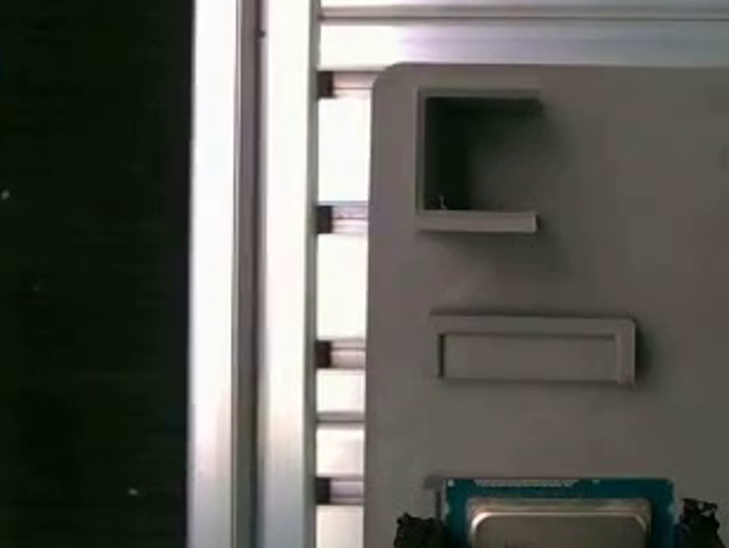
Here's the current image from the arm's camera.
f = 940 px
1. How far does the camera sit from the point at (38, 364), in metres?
The point at (38, 364) sits about 1.198 metres away.
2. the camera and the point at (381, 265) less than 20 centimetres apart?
nope
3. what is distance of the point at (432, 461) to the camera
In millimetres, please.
Close to 273 millimetres.
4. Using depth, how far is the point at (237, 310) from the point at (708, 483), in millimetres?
About 146 millimetres, straight-line.
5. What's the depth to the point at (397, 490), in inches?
It's about 10.8 inches away.
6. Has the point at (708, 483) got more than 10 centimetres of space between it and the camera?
yep
